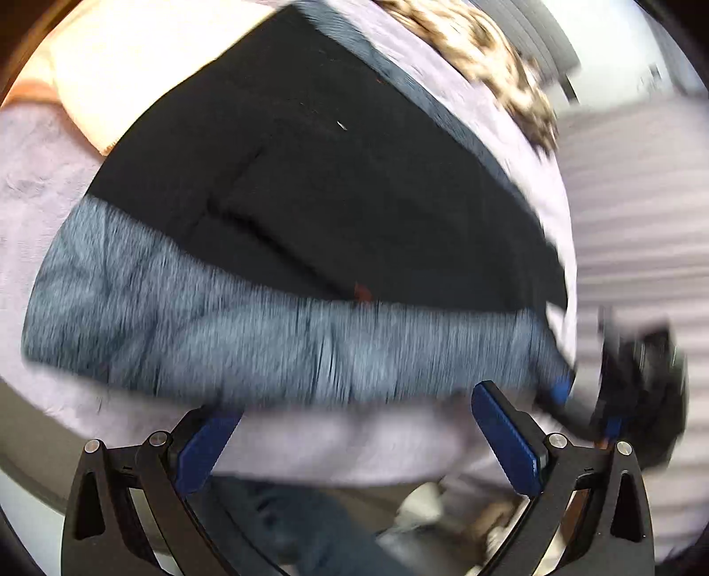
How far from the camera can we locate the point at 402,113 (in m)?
0.23

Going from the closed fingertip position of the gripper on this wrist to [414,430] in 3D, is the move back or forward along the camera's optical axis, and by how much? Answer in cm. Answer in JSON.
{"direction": "forward", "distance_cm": 7.7}

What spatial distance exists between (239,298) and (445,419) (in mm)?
203

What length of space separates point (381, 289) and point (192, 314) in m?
0.13

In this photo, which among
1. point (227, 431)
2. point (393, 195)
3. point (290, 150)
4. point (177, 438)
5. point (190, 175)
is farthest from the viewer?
point (393, 195)

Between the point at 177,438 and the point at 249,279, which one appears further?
the point at 249,279

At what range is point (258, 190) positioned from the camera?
14.6cm

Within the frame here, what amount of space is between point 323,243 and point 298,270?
2.6cm

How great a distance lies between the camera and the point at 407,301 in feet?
0.69

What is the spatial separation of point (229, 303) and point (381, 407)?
12.8 cm

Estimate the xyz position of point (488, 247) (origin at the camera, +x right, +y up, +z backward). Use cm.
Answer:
(16.5, 6.7, -30.4)

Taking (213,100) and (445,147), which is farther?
(445,147)

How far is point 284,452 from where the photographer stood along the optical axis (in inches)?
5.76

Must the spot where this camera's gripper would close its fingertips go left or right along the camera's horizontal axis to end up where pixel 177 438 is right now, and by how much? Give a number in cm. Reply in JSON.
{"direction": "left", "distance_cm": 5.6}

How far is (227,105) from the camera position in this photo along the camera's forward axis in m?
0.13

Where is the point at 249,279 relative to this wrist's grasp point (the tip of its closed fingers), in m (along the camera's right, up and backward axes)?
(-0.058, 0.047, -0.012)

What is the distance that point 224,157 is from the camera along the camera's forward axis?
0.13 meters

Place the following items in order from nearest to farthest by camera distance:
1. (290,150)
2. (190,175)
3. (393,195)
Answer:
(190,175), (290,150), (393,195)

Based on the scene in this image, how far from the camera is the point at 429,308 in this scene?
224 mm

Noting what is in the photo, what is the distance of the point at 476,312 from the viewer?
0.26 m

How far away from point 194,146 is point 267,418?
0.543ft

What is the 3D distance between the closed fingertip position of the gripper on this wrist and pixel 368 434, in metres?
0.08

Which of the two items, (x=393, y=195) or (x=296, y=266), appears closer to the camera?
(x=296, y=266)

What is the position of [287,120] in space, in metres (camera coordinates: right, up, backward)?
(-0.047, 0.126, -0.156)

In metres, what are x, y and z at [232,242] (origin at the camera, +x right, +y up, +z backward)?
(-0.067, 0.033, -0.137)

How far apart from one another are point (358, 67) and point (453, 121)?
168mm

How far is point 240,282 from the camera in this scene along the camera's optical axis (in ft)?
0.46
